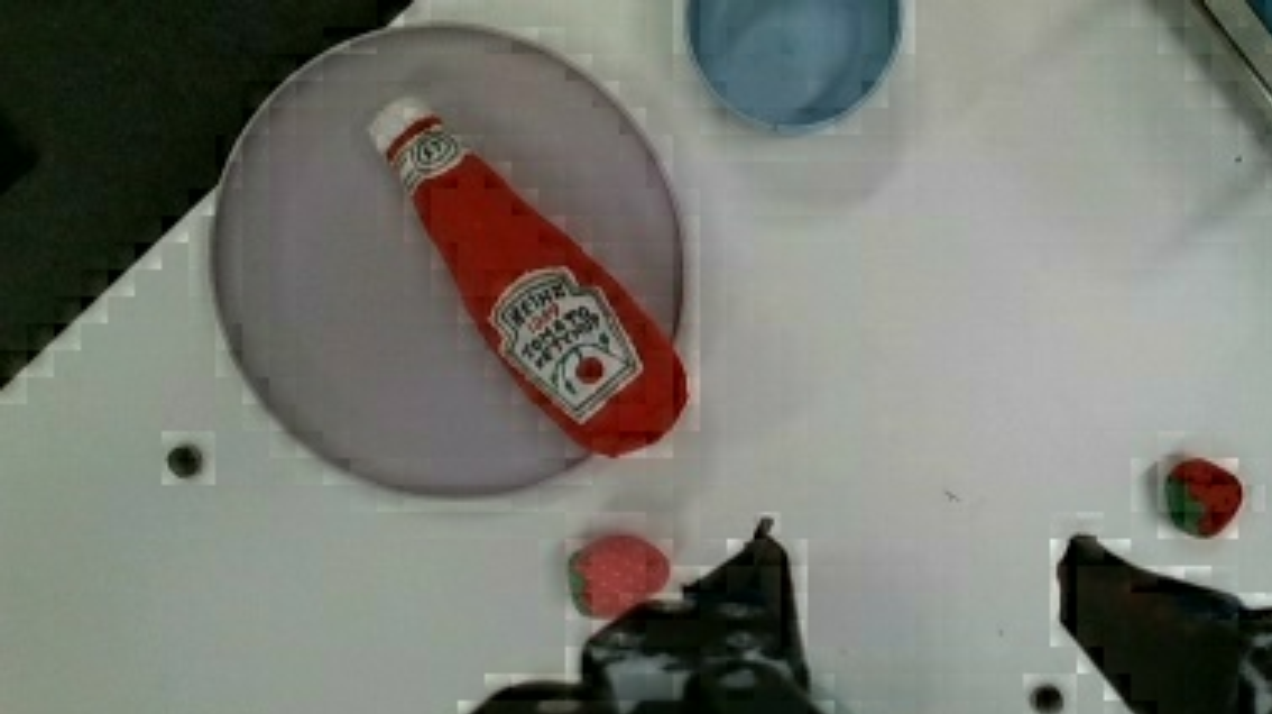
Relative to the red-green fruit @ (1203, 496), the ketchup is on the left in the image.
The red-green fruit @ (1203, 496), when compared with the strawberry @ (617, 574) in the photo, sits on the right.
In image terms, the vertical direction the red-green fruit @ (1203, 496) must move to reach the ketchup is up.
The move from the strawberry @ (617, 574) to the pale lilac plate @ (321, 338) in camera left/right, up/down and forward/back is 15 centimeters left, 12 centimeters up and 1 centimeter back.
